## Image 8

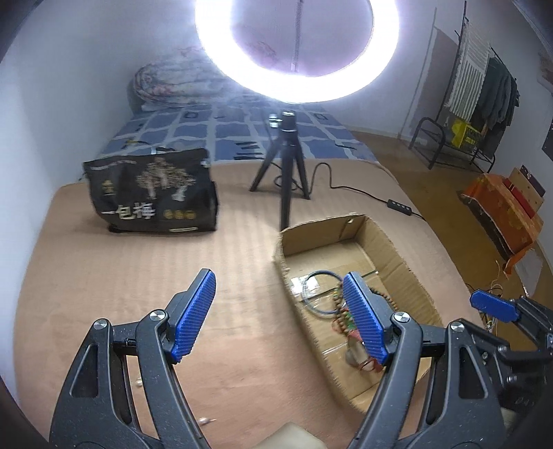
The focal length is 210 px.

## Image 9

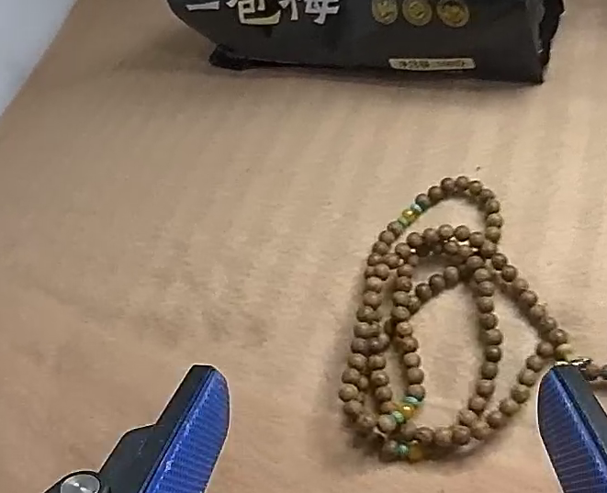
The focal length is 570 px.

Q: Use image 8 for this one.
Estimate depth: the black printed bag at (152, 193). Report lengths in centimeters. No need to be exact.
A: around 29 centimeters
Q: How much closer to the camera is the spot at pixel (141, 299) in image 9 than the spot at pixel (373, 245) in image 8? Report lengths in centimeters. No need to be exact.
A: 5 centimeters
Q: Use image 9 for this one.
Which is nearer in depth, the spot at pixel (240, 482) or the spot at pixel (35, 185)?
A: the spot at pixel (240, 482)
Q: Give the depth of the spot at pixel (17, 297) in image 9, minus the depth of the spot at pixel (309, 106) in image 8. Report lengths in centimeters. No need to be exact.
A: -69 centimeters
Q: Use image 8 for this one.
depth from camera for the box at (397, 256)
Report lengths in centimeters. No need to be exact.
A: around 28 centimeters
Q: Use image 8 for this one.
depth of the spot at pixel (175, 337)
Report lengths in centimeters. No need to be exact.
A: around 6 centimeters
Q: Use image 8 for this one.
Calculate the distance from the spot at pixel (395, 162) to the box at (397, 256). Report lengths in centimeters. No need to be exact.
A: around 139 centimeters
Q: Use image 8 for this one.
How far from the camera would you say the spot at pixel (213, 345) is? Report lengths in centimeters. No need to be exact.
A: around 22 centimeters
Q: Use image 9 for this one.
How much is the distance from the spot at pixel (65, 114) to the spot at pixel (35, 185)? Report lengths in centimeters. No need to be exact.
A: around 7 centimeters
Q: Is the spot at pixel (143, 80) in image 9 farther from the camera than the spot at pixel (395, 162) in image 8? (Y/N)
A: N
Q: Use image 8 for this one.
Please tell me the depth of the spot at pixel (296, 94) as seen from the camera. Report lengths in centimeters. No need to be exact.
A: around 25 centimeters
